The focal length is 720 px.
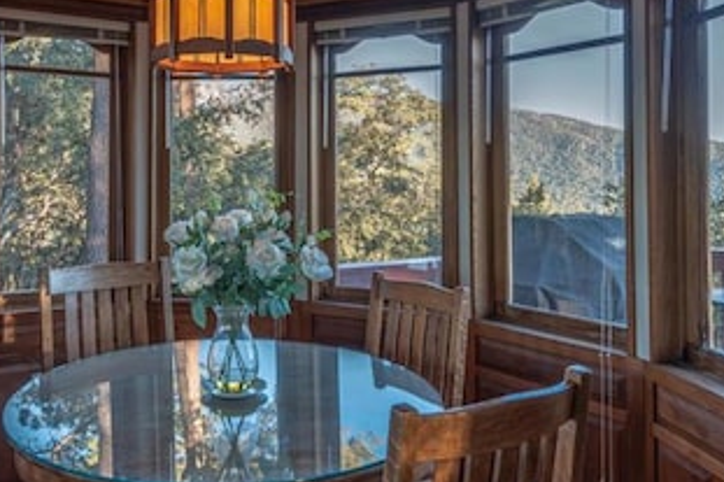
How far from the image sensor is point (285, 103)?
361 centimetres

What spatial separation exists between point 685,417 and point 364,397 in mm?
1067

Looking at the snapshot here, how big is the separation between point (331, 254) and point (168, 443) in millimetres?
1966

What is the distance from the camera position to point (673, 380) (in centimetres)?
260

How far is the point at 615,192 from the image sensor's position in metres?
2.95

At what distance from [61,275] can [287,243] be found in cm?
112

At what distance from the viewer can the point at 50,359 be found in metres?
2.63

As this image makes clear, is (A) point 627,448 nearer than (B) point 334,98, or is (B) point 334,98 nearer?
(A) point 627,448

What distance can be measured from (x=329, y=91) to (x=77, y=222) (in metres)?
1.43

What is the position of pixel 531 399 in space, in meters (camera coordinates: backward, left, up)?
(-1.43, -0.30, -0.29)

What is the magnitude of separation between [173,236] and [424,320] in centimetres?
110

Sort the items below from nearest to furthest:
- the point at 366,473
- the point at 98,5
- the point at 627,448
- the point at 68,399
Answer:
the point at 366,473 < the point at 68,399 < the point at 627,448 < the point at 98,5

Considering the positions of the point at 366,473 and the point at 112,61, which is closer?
the point at 366,473

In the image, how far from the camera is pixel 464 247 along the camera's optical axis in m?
3.40

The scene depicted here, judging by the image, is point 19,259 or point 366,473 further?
point 19,259

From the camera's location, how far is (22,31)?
10.2ft

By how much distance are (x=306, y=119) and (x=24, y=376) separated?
1823mm

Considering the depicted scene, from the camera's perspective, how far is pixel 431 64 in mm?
3469

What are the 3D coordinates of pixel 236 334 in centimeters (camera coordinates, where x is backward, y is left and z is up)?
(-227, 41, -29)

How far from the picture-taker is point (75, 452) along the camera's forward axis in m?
1.67

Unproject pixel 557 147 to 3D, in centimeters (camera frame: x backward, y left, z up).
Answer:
(-316, -79, 40)

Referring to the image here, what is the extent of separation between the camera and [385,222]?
360cm

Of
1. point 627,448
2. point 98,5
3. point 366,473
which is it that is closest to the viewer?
point 366,473
